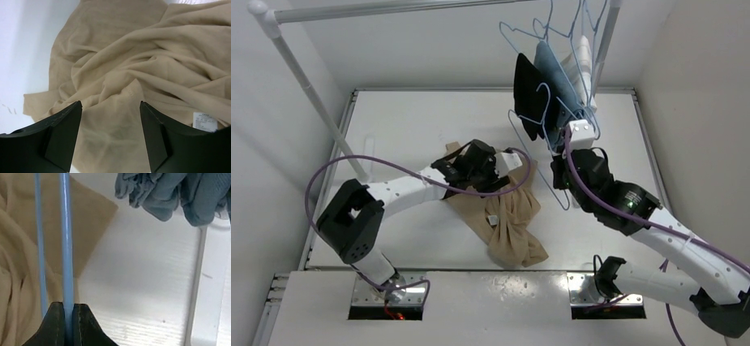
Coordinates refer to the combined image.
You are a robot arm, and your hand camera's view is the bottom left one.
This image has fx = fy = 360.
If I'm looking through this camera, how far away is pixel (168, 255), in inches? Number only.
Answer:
17.4
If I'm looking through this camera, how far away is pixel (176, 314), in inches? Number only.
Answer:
16.6
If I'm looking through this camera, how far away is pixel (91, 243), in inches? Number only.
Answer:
17.2
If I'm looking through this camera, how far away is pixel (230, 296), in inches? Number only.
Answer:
17.0
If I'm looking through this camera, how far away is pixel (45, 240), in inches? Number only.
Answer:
17.1
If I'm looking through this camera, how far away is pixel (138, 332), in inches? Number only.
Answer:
16.3
